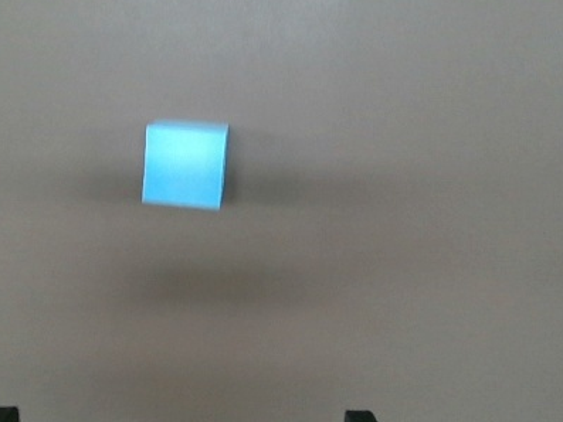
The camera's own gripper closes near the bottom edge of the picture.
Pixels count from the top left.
Expressed in the hand's own frame, the displacement to the blue block at (183, 150) is 2cm left, 9cm up and 27cm forward.
